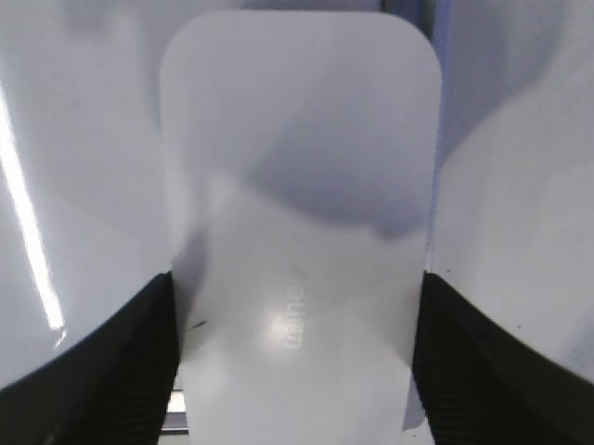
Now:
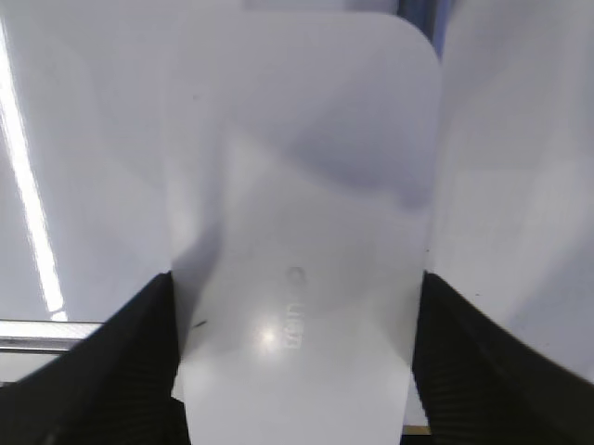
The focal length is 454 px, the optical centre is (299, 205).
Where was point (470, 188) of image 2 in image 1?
[504, 185]
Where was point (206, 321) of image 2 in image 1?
moved
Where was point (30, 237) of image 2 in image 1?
out of view
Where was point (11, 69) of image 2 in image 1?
out of view
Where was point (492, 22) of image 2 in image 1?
out of view
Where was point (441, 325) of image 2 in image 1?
on the gripper
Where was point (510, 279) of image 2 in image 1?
[565, 307]
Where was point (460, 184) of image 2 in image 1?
[490, 180]
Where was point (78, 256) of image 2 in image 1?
out of view
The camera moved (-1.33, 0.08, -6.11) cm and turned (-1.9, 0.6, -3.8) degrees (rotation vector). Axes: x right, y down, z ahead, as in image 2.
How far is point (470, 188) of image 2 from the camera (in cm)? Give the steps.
Same point in image 1: (504, 185)
Lens distortion: small
Corrected for the turn = (504, 185) rotated by (1.9, -0.6, 3.8) degrees = (500, 183)
Shift in x = 500 - 470 = 30 px
Pixels from centre = 500 - 299 = 201 px
Depth = (focal length * move right - pixels from centre * move ahead) / shift = (454 * (-1.33) - 201 * (-6.11)) / 30 = (-603.82 - (-1228.11)) / 30 = 624.29 / 30 = 20.8 cm
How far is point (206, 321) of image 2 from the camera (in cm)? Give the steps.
Same point in image 1: it moved, so can't triangulate
Estimated depth ~ 11.2 cm
